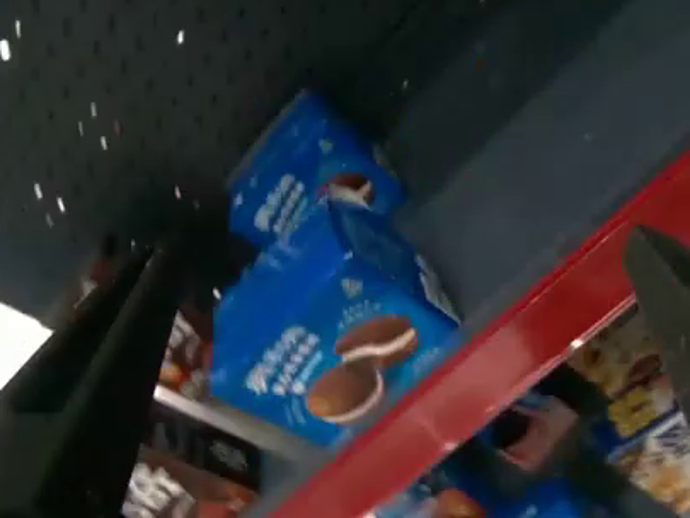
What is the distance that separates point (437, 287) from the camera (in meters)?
0.32

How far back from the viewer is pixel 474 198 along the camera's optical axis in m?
0.37

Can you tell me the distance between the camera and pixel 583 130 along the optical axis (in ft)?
1.06

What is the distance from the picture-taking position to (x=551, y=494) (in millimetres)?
518

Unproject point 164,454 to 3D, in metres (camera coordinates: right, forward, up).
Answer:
(-0.108, 0.333, -0.118)

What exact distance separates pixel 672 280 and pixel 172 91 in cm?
46.9

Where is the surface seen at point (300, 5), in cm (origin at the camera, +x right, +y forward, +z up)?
(-3.7, 47.7, 21.5)

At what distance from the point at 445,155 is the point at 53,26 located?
32.2cm

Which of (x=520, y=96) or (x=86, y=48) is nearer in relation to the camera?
(x=520, y=96)

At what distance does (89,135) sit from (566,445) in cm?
62.7

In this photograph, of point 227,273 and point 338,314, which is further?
point 227,273

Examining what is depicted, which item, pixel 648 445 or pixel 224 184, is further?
pixel 224 184

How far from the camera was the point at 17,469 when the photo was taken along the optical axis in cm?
6.9

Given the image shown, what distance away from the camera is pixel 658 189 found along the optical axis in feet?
0.86

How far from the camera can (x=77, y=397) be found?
8.0cm

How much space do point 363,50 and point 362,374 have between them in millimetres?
321

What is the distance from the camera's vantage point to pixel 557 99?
356 mm

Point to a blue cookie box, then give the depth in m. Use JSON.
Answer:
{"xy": [329, 324], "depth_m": 0.280}
